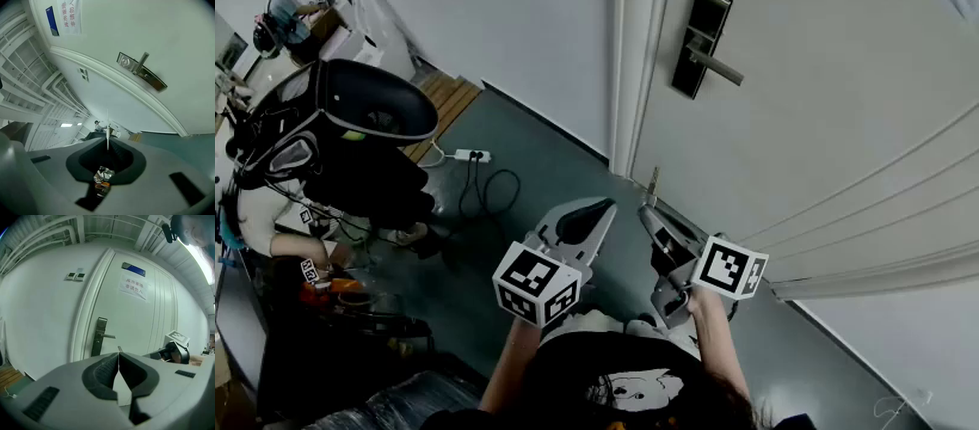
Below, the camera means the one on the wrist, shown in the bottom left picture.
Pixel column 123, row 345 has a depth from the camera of 498 millimetres.
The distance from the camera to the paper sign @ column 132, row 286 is 528 millimetres.
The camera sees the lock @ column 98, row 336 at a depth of 486 millimetres.
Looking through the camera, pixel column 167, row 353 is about 98 millimetres away.
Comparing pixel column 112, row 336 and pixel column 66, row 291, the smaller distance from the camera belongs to pixel column 112, row 336.
